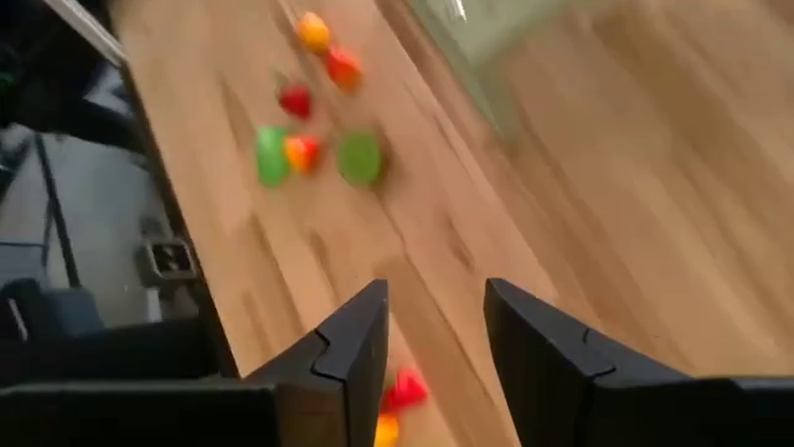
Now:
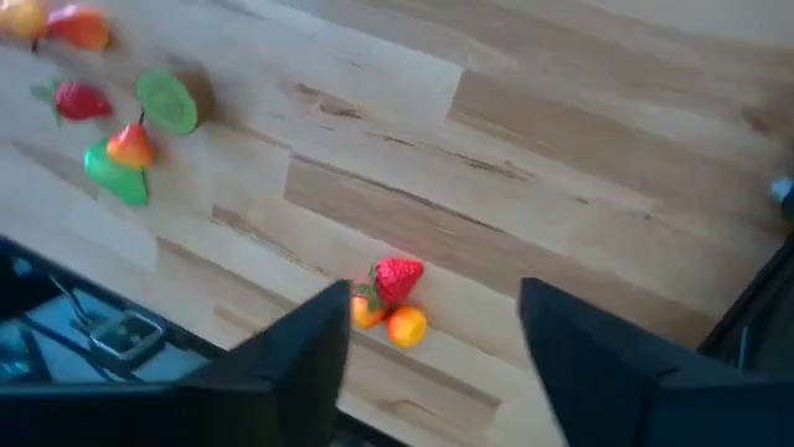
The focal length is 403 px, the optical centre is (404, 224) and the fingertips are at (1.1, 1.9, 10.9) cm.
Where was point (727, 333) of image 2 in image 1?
out of view
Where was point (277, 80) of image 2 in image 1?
[436, 201]
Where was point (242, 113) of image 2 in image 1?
[393, 196]
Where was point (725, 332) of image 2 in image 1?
out of view
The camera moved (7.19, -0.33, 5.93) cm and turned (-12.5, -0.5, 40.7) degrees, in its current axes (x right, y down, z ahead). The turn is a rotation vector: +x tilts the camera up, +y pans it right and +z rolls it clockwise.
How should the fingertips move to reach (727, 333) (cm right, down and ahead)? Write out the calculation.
Same point in image 1: out of view, so can't triangulate
Estimated depth ~ 23.3 cm
Right of the camera ~ 18.9 cm
Down from the camera ~ 6.4 cm
From the fingertips = (right, down, depth) - fingertips = (18.9, 6.4, 23.3) - (1.1, 1.9, 10.9) = (17.8, 4.5, 12.4) cm
If I closed now, would that point be between the fingertips? no
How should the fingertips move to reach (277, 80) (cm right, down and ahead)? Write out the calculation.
Same point in image 1: (436, 201)
Lens distortion: small
Corrected for the turn = (436, 201) rotated by (12.5, 0.5, -40.7) degrees = (386, 100)
Parallax in x = 386 - 277 = 109 px
Pixels from centre = 386 - 404 = -18 px
Depth = (focal length * move right - pixels from centre * move ahead) / parallax = (403 * 7.19 - (-18) * 5.93) / 109 = (2897.57 - (-106.74)) / 109 = 3004.31 / 109 = 27.6 cm
Right of the camera = (x - centre x) * depth / focal length = (277 - 404) * 27.6 / 403 = -8.7 cm
Down from the camera = (y - centre y) * depth / focal length = (80 - 224) * 27.6 / 403 = -9.9 cm
From the fingertips = (right, down, depth) - fingertips = (-8.7, -9.9, 27.6) - (1.1, 1.9, 10.9) = (-9.8, -11.8, 16.7) cm
If I closed now, would that point be between the fingertips? no
